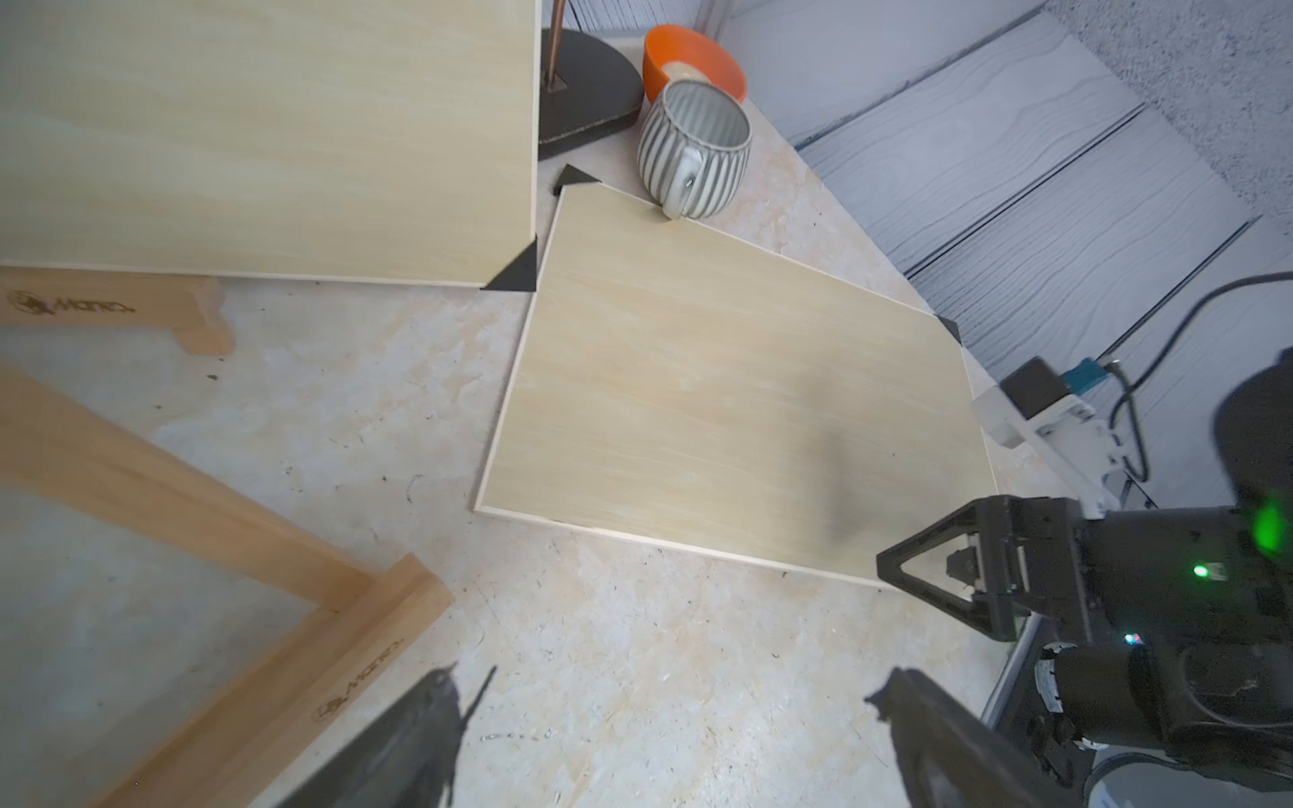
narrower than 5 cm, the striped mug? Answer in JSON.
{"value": false}

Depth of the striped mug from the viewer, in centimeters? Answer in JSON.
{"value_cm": 36.5}

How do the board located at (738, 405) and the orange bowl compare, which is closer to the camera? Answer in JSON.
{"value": "board"}

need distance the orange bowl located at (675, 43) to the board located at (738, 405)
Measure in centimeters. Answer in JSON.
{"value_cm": 35.9}

